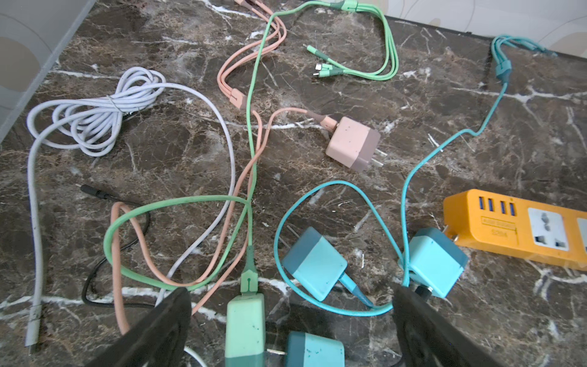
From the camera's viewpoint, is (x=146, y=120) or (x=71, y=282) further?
(x=146, y=120)

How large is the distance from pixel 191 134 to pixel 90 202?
0.116 metres

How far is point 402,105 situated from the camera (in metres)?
0.267

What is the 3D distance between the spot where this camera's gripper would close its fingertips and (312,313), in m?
0.116

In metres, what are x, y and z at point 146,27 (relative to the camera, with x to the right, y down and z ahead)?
(-0.194, -0.197, 0.276)

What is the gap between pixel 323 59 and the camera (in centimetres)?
28.1

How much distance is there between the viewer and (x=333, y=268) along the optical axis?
0.584 feet

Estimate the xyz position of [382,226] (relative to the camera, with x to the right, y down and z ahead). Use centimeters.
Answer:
(9.4, 4.1, 21.0)

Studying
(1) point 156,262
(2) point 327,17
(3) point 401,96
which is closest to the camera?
(1) point 156,262

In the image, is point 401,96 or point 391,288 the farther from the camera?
point 401,96

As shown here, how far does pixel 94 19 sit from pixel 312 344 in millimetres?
443

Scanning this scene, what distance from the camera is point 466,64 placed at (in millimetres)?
297

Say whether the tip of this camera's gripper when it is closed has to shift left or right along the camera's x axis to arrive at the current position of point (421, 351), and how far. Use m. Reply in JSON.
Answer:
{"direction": "right", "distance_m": 0.051}

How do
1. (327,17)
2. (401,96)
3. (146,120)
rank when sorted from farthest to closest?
(327,17)
(401,96)
(146,120)

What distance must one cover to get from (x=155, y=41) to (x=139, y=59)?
1.25 inches

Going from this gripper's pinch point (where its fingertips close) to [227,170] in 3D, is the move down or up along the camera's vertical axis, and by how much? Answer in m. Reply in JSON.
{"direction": "up", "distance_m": 0.064}

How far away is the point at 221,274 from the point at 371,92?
268mm

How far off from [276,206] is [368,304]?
119mm

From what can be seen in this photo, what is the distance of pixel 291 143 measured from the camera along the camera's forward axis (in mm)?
239

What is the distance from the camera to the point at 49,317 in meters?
0.174

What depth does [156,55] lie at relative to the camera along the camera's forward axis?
10.36 inches

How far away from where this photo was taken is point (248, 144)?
0.235 m

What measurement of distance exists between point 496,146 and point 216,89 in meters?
0.356

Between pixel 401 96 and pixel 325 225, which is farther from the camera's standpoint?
pixel 401 96

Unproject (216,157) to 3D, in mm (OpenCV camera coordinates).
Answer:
(-82, -27, 227)

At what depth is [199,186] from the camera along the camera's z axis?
21.6cm

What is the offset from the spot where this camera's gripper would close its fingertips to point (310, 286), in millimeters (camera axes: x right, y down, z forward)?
(17, 30, 79)
